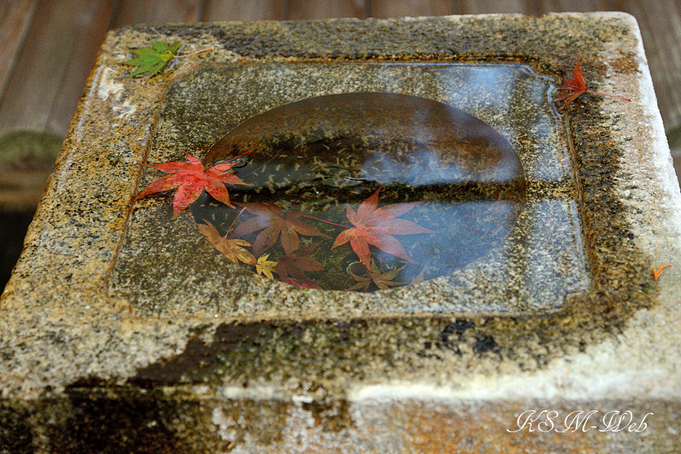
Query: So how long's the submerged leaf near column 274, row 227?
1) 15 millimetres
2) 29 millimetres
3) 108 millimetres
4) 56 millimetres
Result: 4
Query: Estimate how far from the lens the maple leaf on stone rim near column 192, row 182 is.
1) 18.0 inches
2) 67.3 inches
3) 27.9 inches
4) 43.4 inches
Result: 1
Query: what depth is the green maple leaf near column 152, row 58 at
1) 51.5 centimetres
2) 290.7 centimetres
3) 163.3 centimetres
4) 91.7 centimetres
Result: 1
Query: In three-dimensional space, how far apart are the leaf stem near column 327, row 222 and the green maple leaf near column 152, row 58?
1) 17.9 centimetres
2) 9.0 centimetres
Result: 1
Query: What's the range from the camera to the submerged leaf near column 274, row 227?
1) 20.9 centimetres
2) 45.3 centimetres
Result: 2
